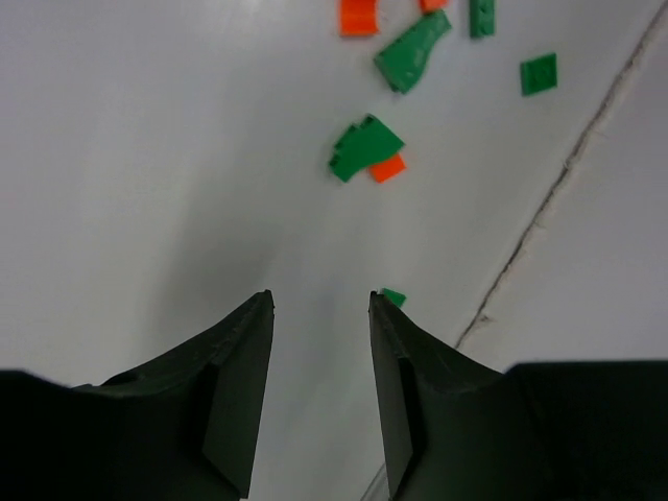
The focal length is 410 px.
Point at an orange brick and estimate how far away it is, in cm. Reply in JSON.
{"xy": [387, 167], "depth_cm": 20.0}
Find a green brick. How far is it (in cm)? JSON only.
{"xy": [363, 146], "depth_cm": 18.7}
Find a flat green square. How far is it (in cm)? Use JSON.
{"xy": [539, 73], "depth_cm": 19.6}
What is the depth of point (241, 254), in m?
0.216
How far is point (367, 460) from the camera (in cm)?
30.2
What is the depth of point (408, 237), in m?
0.227
